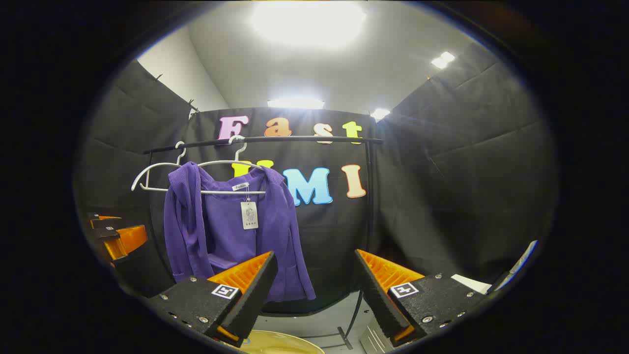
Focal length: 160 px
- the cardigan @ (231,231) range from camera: 36.8 cm
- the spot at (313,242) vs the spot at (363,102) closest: The spot at (313,242)
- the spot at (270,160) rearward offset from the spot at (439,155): 44.5 cm
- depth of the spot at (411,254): 75.4 cm
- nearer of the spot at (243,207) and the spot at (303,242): The spot at (243,207)
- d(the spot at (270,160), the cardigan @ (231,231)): 82.7 cm
